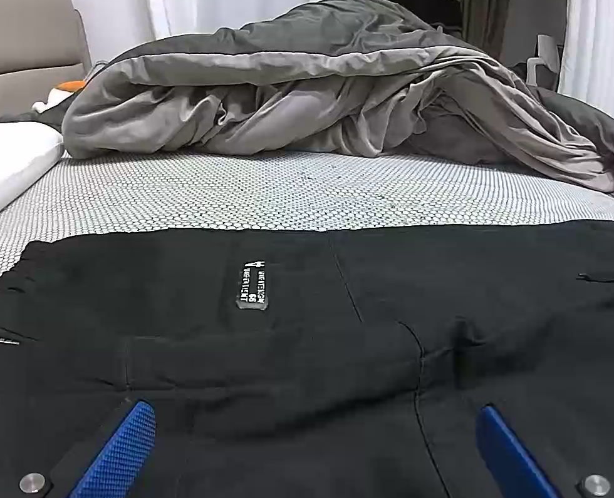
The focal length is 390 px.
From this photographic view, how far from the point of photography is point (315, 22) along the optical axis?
26.02 inches

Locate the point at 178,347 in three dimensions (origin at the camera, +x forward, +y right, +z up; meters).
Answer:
(0.229, -0.082, -0.061)

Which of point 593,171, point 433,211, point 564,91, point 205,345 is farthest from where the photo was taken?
point 564,91

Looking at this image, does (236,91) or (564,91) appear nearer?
(236,91)

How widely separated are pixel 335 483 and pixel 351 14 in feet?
2.729

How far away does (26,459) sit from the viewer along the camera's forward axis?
14.0 cm

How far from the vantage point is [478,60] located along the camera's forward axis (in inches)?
27.03

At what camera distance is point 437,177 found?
71.0cm

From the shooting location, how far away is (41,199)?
54.0 centimetres

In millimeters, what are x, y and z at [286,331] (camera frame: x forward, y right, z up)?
(245, -14, -53)

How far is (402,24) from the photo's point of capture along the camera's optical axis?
748mm

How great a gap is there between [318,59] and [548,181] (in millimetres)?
628

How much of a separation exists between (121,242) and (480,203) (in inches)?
21.17

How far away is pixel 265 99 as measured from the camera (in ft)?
2.270

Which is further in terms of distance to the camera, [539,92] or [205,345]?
[539,92]

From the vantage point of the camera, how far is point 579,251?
0.413m

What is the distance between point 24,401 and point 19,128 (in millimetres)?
681

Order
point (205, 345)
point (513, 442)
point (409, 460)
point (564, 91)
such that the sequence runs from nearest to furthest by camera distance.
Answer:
point (513, 442), point (409, 460), point (205, 345), point (564, 91)

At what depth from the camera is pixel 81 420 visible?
0.566ft

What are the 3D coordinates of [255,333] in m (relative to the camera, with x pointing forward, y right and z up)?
(0.245, -0.033, -0.054)

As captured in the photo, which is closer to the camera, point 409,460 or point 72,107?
point 409,460

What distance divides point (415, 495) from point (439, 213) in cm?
45.4

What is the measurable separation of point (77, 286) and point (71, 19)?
1817 mm
